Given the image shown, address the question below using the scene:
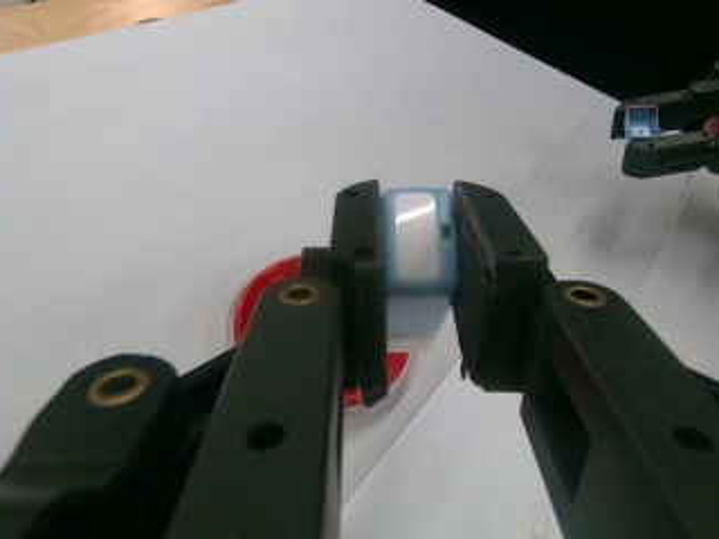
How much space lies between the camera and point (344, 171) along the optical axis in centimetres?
29.8

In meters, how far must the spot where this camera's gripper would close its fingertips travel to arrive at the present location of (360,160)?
0.21

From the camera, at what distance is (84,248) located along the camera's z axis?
8.90 inches

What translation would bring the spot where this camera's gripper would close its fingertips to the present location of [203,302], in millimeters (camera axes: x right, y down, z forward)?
(-79, 19, 113)

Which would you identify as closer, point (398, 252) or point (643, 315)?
point (398, 252)

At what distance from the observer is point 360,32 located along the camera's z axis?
42.7 cm

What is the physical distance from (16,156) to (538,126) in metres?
0.34

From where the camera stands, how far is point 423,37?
1.470 feet

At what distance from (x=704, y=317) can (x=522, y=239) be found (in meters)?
0.26

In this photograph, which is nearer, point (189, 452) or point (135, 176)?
point (189, 452)

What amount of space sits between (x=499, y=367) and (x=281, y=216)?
192 mm

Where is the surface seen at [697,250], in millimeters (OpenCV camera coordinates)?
(229, -13, 317)

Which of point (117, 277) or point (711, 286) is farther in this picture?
point (711, 286)

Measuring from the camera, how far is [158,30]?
0.36m

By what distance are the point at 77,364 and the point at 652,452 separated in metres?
0.20

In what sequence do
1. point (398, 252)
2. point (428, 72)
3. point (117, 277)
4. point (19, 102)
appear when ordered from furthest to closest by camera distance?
1. point (428, 72)
2. point (19, 102)
3. point (117, 277)
4. point (398, 252)

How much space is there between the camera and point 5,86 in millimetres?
285

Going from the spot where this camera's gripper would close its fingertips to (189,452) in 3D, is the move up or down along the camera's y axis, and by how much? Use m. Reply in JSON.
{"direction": "down", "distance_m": 0.029}

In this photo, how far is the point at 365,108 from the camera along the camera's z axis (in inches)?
13.69

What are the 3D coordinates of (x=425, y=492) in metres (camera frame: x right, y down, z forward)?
(0.025, 0.085, 0.183)

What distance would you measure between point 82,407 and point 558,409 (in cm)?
6.7

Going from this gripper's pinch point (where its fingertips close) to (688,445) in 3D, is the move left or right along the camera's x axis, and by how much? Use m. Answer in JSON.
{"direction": "right", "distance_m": 0.027}

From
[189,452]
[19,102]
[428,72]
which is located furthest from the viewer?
[428,72]

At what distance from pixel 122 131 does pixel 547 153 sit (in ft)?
0.94

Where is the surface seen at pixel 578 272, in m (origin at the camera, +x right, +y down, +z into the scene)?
(0.129, 0.002, 0.279)

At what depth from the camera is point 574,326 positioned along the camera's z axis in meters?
0.07

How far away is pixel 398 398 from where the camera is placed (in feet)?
0.68
